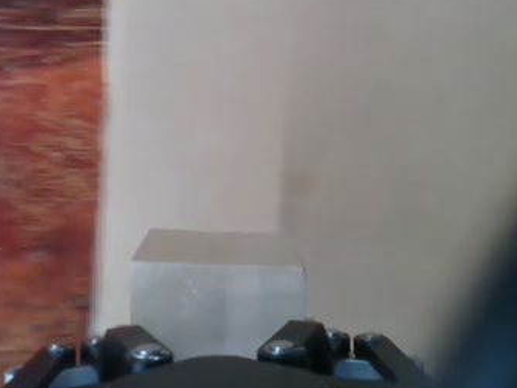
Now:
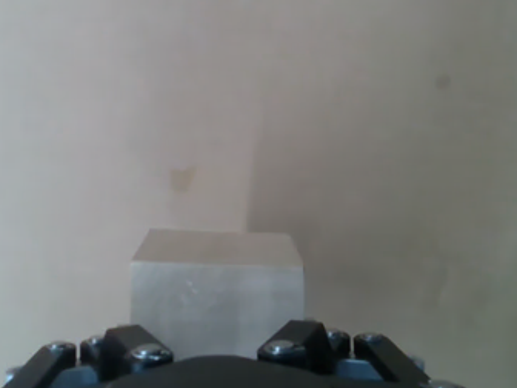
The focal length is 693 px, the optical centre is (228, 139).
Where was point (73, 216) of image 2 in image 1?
[204, 221]
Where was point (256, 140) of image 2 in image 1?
[371, 145]
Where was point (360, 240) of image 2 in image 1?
[470, 233]
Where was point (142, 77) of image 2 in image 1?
[264, 91]
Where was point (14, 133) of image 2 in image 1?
[147, 147]
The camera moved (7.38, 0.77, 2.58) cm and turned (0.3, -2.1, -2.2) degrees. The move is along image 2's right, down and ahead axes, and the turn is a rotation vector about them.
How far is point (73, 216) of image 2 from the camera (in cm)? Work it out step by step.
Same point in image 1: (204, 221)
Lens distortion: small
With the camera's turn undone = (204, 221) rotated by (-0.3, 2.1, 2.2) degrees = (226, 224)
Disparity in x = 226 - 73 = 153 px
Pixels from centre = 226 - 228 = -2 px
Depth = (focal length * move right - pixels from centre * move ahead) / disparity = (693 * 7.38 - (-2) * 2.58) / 153 = (5114.34 - (-5.16)) / 153 = 5119.5 / 153 = 33.5 cm
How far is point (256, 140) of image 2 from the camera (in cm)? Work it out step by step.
Same point in image 1: (371, 145)
Lens distortion: small
With the camera's turn undone = (371, 145) rotated by (-0.3, 2.1, 2.2) degrees = (397, 155)
Disparity in x = 397 - 256 = 141 px
Pixels from centre = 397 - 228 = 169 px
Depth = (focal length * move right - pixels from centre * move ahead) / disparity = (693 * 7.38 - 169 * 2.58) / 141 = (5114.34 - 436.02) / 141 = 4678.32 / 141 = 33.2 cm
